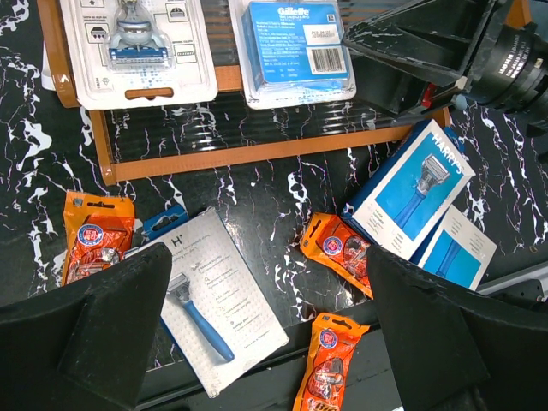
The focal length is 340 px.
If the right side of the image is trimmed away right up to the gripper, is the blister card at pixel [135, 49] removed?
no
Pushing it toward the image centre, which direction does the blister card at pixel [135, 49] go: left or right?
right
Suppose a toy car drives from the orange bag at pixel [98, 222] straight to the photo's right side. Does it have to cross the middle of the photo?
yes
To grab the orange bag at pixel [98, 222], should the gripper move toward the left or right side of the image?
left
